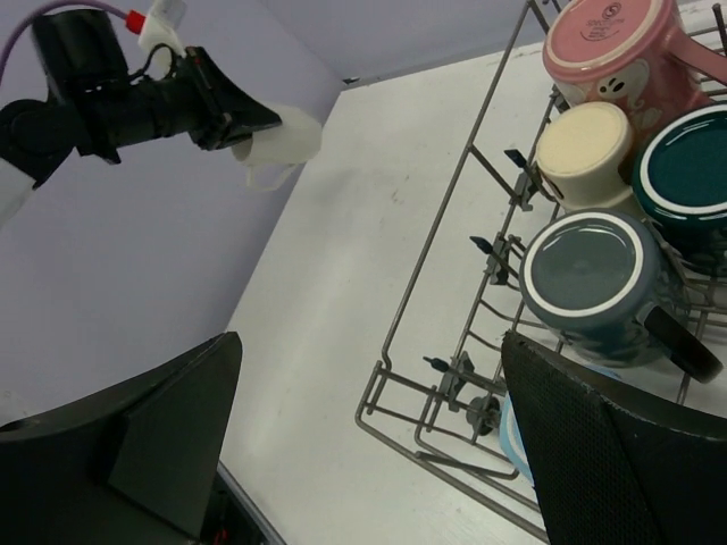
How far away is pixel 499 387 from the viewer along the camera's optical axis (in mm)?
379

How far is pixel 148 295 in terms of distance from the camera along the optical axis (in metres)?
0.780

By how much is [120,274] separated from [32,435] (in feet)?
2.552

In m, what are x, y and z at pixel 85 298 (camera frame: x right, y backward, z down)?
(-0.467, -0.720, 0.030)

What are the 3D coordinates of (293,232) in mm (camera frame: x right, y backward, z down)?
(-141, -803, -85)

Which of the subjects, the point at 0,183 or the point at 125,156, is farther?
the point at 125,156

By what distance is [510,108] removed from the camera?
0.558m

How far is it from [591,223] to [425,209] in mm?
324

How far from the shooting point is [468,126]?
0.598 metres

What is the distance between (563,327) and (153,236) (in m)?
0.708

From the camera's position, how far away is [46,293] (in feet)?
2.249

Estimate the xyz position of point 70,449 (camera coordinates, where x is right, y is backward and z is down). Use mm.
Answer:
(-47, -68, 26)

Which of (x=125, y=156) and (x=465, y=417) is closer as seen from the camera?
(x=465, y=417)

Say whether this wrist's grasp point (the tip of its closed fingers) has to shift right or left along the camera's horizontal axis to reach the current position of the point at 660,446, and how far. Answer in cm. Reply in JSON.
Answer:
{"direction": "right", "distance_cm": 4.3}

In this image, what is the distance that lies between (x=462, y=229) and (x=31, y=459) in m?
0.502

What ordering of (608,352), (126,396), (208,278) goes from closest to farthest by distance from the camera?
(126,396) < (608,352) < (208,278)

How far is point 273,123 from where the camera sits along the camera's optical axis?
550 mm

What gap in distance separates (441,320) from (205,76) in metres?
0.374

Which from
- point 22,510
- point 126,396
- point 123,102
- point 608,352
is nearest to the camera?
point 22,510

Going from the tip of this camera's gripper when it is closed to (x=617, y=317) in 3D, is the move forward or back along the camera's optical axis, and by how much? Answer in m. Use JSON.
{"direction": "forward", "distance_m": 0.101}

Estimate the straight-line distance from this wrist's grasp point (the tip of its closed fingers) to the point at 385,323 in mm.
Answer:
410

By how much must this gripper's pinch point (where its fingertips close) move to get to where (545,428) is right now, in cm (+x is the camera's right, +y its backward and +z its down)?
(4.3, 4.2, 1.8)

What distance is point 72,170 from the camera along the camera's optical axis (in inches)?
26.66

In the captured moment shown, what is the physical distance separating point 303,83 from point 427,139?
1.226 feet

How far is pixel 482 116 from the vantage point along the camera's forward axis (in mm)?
348

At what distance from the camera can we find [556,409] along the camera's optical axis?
101mm

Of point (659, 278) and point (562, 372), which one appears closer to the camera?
point (562, 372)
